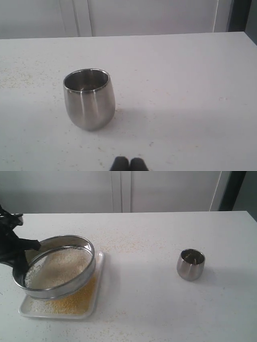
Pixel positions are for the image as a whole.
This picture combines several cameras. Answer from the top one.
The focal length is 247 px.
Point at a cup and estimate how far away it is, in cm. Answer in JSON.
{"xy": [89, 99], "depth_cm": 35.3}
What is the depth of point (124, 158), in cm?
11.7
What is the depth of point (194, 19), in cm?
81.2
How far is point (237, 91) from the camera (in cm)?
45.5
